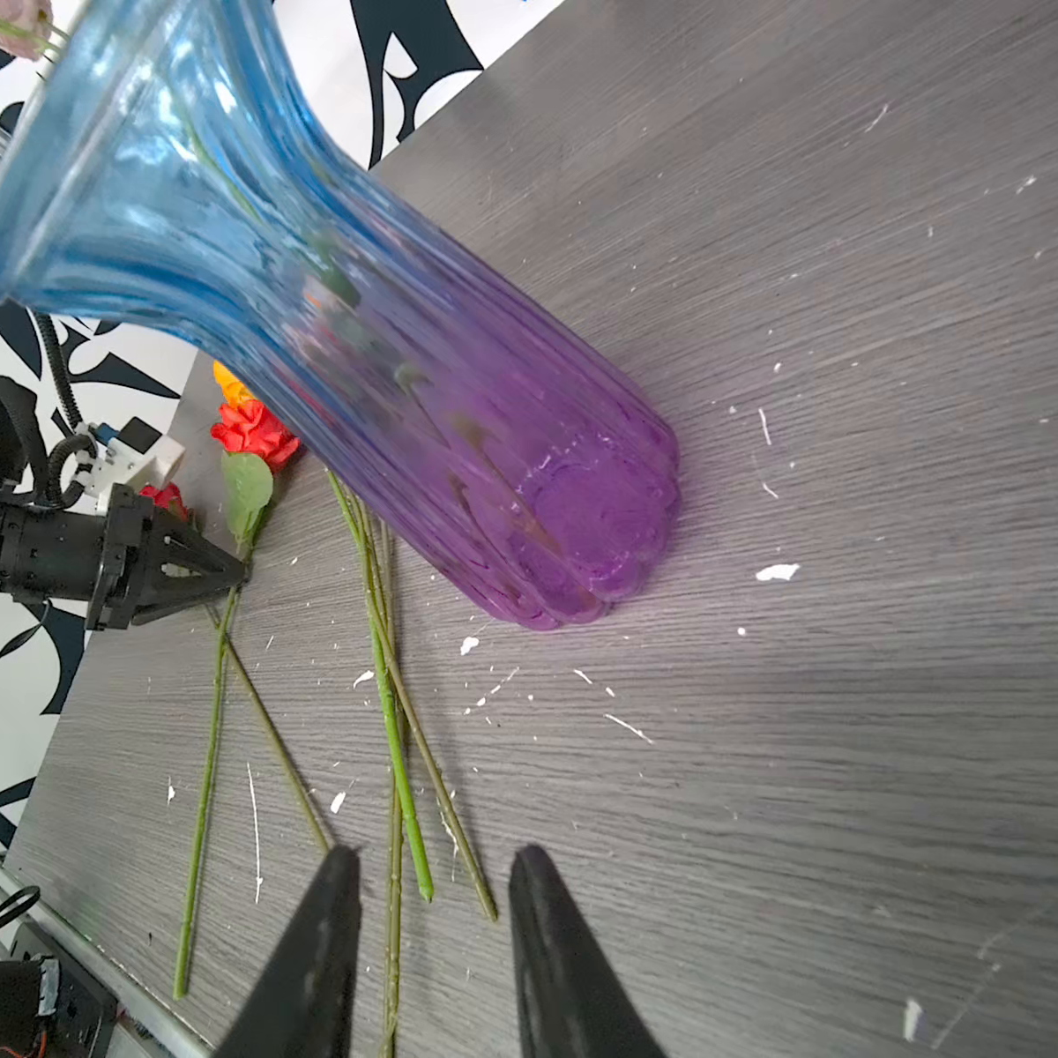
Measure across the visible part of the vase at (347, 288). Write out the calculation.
Physical size ≈ 19.9 cm
Opposite edges: (39, 100), (677, 489)
Apparent size = sqrt((677 - 39)^2 + (489 - 100)^2) = 747 px
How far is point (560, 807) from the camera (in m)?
0.225
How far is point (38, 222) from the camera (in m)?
0.108
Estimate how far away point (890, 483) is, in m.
0.191
